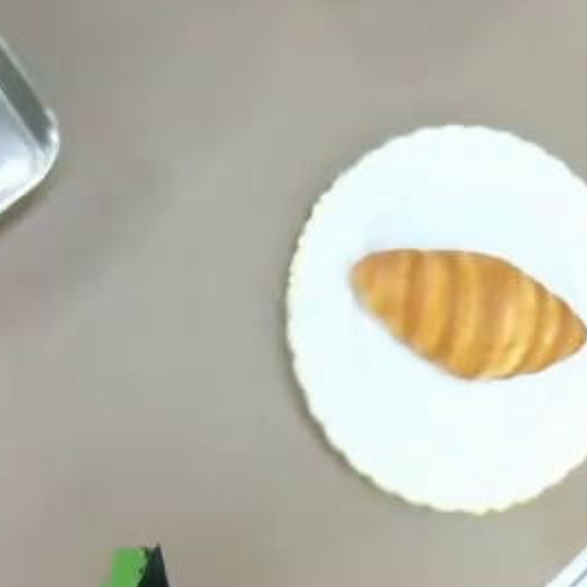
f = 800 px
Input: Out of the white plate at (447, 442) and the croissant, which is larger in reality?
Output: the white plate
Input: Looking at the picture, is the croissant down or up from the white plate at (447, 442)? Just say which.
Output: up
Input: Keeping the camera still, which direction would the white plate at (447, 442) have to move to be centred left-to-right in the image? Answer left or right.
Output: left
